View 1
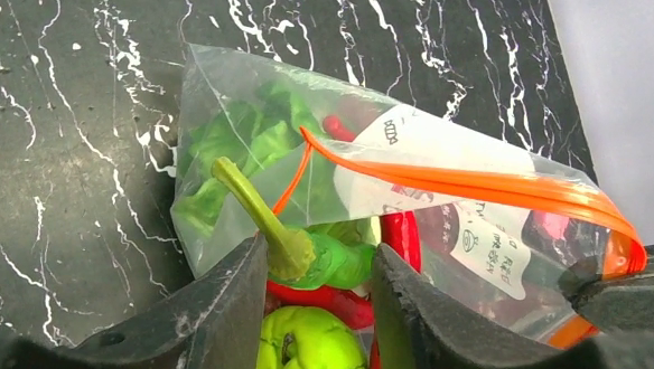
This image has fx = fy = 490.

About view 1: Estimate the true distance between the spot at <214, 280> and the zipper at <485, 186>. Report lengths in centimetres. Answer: 8.6
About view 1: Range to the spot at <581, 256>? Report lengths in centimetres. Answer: 14.9
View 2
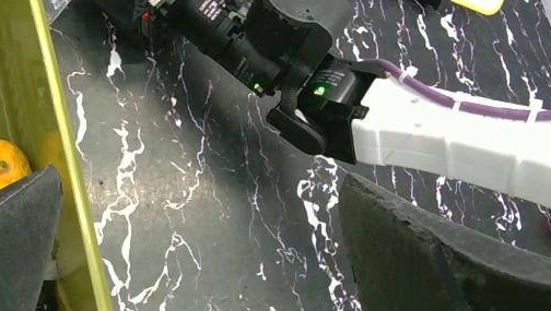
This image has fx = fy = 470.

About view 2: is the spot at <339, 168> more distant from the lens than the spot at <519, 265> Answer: Yes.
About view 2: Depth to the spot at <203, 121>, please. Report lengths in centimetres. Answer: 46.8
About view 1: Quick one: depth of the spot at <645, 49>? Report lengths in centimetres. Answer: 59.5
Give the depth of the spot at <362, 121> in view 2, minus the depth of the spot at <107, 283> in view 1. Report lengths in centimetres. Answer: 5.5
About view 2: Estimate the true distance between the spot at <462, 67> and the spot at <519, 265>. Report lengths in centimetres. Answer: 65.8
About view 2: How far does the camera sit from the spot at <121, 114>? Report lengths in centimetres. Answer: 42.6
